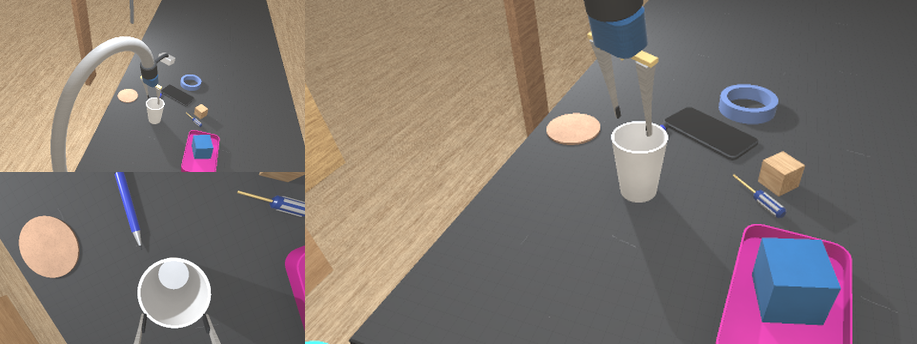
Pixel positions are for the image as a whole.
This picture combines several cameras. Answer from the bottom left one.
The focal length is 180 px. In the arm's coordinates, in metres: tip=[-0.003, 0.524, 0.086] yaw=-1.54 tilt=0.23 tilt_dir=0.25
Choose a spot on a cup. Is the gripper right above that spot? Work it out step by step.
Cup: at (174, 293)
Spot straight below the gripper: (174, 282)
Error right in the picture ≈ 0.000 m
Error up in the picture ≈ -0.012 m
Picture right, in the arm's axes = (cos(yaw), sin(yaw)) = (cos(-1.54), sin(-1.54)) = (0.031, -1.000)
Picture up, in the arm's axes = (-sin(yaw), cos(yaw)) = (1.000, 0.031)
Move = error right * picture right + error up * picture up = 0.000 * (0.031, -1.000) + (-0.012) * (1.000, 0.031) = (-0.012, 0.000) m
Goal = tip + move = (-0.003, 0.524) + (-0.012, 0.000) = (-0.015, 0.524) m
Distance to move = sqrt((-0.012)^2 + 0.000^2) = 0.012 m
Lined up (within 0.02 m)? 0.012 < 0.02, so yes
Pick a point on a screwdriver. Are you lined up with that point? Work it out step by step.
Screwdriver: at (285, 204)
Spot straight below the gripper: (174, 282)
Error right in the picture ≈ 0.137 m
Error up in the picture ≈ 0.108 m
Picture right, in the arm's axes = (cos(yaw), sin(yaw)) = (cos(-1.54), sin(-1.54)) = (0.031, -1.000)
Picture up, in the arm's axes = (-sin(yaw), cos(yaw)) = (1.000, 0.031)
Move = error right * picture right + error up * picture up = 0.137 * (0.031, -1.000) + 0.108 * (1.000, 0.031) = (0.112, -0.134) m
Goal = tip + move = (-0.003, 0.524) + (0.112, -0.134) = (0.109, 0.390) m
Distance to move = sqrt(0.112^2 + (-0.134)^2) = 0.175 m
Lined up (within 0.02 m)? 0.175 >= 0.02, so no
